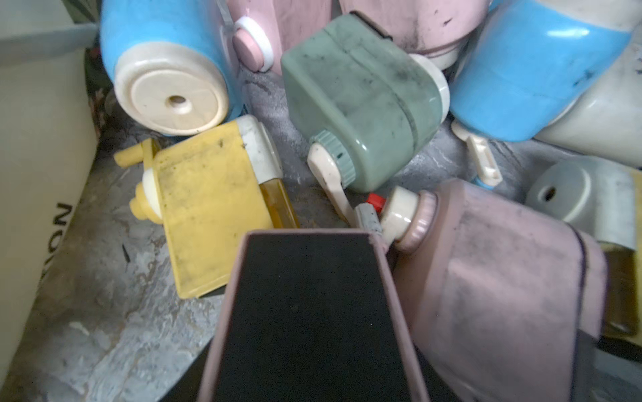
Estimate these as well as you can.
Estimate, in the real 3D scene, the distance from pixel <137, 318> to the pink dark-faced sharpener seen at <305, 313>. Report lengths in centimeters. Answer: 13.0
How far off is the pink dark-faced sharpener seen at <305, 313> from whoever took this picture in centimeters? Answer: 6.8
Please compute the straight-line distance between pixel <428, 15> and pixel <162, 357>. Report lengths in centimeters. Answer: 24.7
What's the camera's distance to pixel <454, 248> in centimeters? Answer: 9.6
